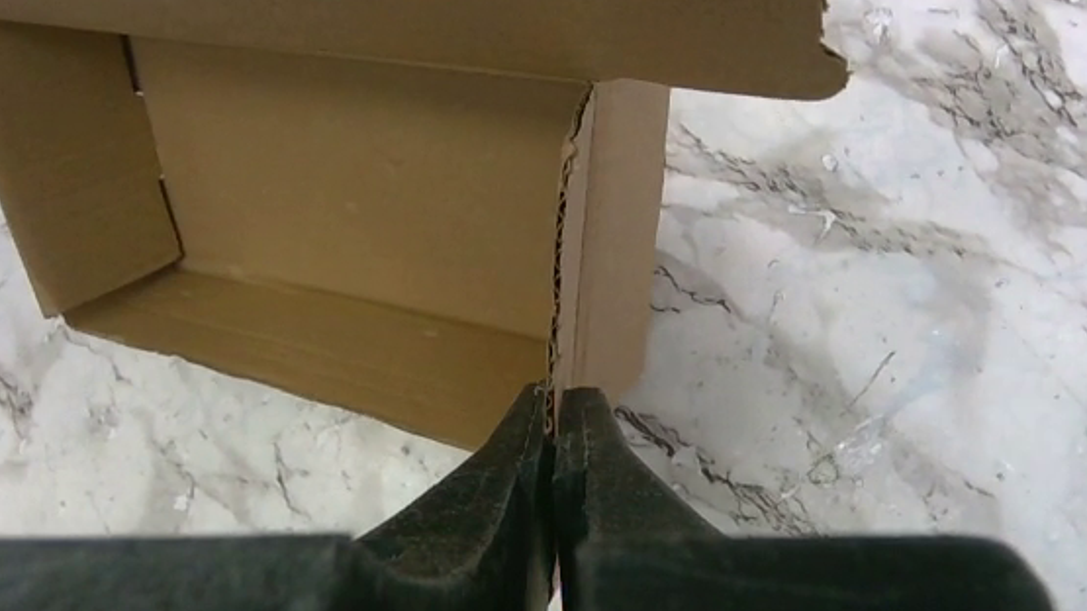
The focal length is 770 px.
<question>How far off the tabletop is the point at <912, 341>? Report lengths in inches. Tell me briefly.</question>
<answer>Its height is 0.0 inches.</answer>
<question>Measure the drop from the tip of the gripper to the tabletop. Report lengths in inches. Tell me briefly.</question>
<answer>I'd estimate 4.4 inches.</answer>
